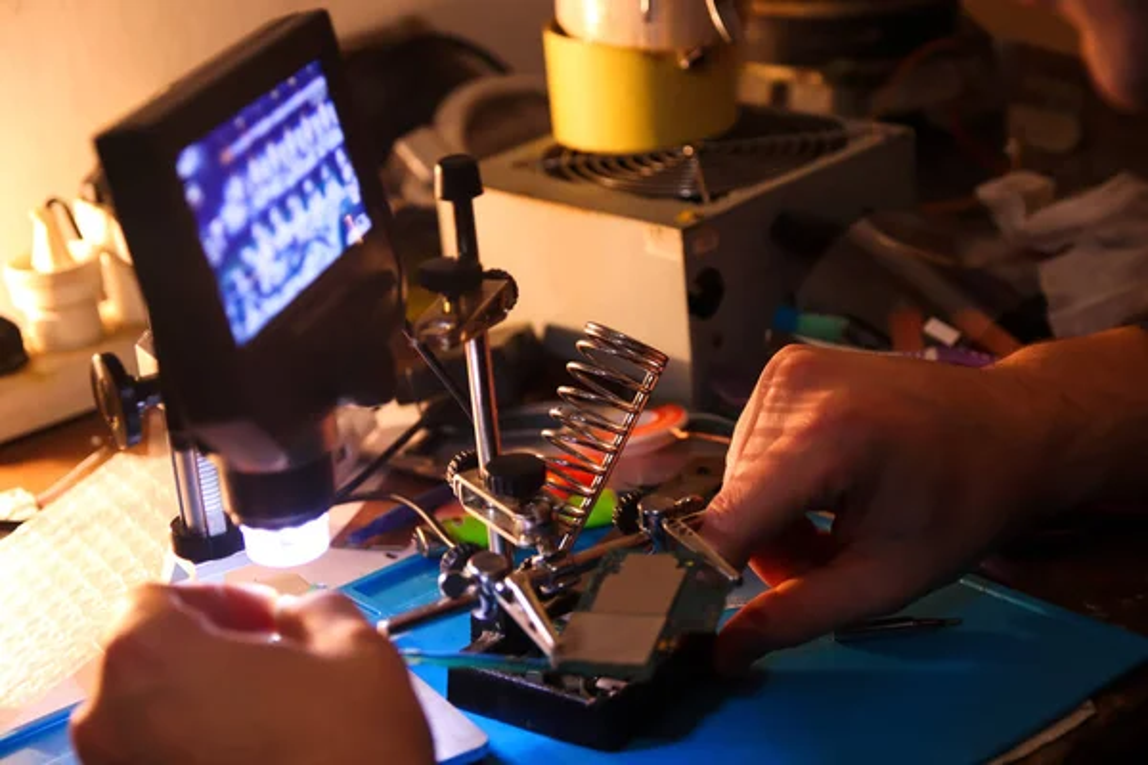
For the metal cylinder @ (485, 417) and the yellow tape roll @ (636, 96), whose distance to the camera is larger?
The yellow tape roll.

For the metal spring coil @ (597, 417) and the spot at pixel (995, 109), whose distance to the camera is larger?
The spot at pixel (995, 109).

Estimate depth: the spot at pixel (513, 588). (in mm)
Around 790 millimeters.

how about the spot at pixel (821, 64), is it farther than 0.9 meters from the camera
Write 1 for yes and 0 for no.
1

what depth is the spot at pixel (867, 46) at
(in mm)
Around 1415 millimeters.

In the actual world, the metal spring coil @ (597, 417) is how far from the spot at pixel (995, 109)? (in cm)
Around 63.7 centimeters.

